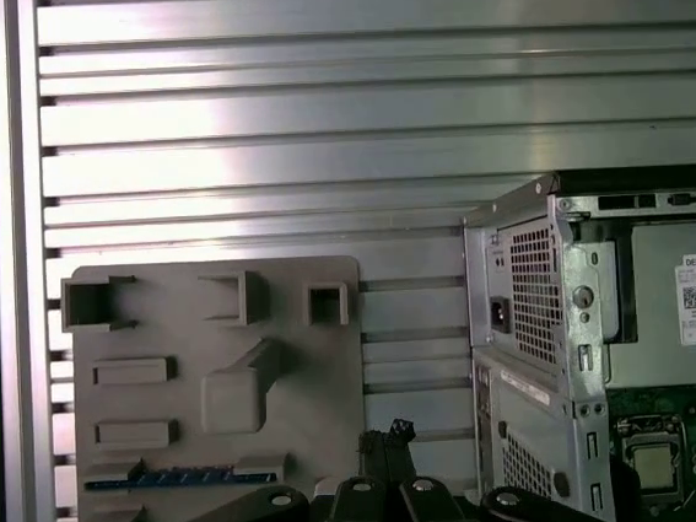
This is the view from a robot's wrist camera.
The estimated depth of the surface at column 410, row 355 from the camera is 38 centimeters.
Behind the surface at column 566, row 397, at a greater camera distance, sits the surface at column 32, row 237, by 16 centimeters.
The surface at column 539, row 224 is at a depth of 27 centimeters.
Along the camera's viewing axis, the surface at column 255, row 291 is 35 centimeters out.
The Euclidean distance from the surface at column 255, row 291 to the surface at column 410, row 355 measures 13 centimeters.
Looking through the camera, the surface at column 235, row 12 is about 38 centimeters away.
